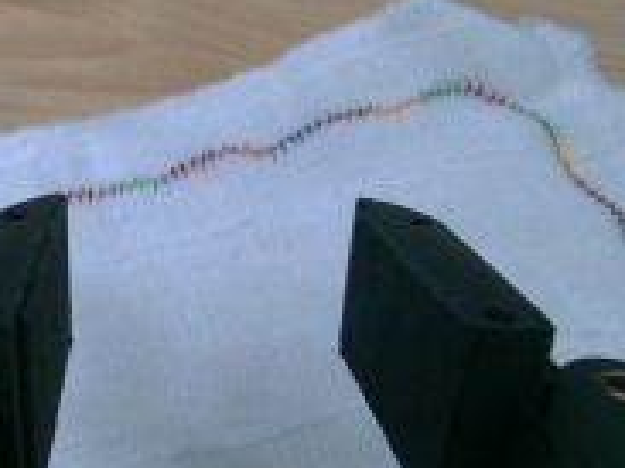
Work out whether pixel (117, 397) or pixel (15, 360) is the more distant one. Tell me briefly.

The farther one is pixel (117, 397).

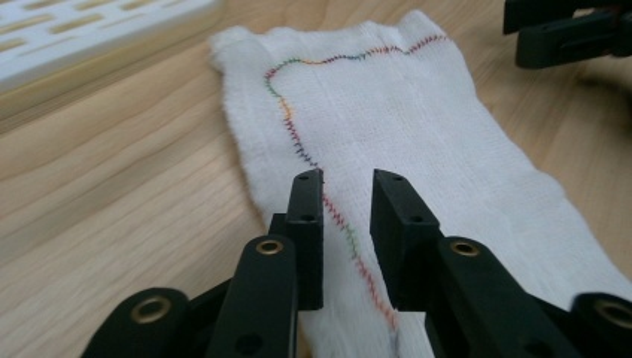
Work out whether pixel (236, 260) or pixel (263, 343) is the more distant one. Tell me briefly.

The farther one is pixel (236, 260).

